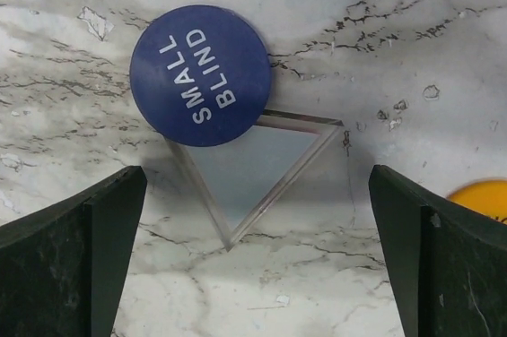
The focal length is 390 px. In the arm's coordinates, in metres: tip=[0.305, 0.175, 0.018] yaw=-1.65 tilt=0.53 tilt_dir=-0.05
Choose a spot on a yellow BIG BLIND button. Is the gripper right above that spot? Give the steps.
Yellow BIG BLIND button: pixel (498, 198)
Where the gripper would land: (259, 168)
Error right in the picture: about 0.096 m
Error up in the picture: about -0.012 m
Picture right, in the arm's axes = (cos(yaw), sin(yaw)) = (cos(-1.65), sin(-1.65)) = (-0.079, -0.997)
Picture up, in the arm's axes = (-sin(yaw), cos(yaw)) = (0.997, -0.079)
Move = error right * picture right + error up * picture up = 0.096 * (-0.079, -0.997) + (-0.012) * (0.997, -0.079) = (-0.020, -0.095) m
Goal = tip + move = (0.305, 0.175) + (-0.020, -0.095) = (0.285, 0.080) m
Distance to move = sqrt((-0.020)^2 + (-0.095)^2) = 0.097 m
Lined up (within 0.02 m)? 0.097 >= 0.02, so no
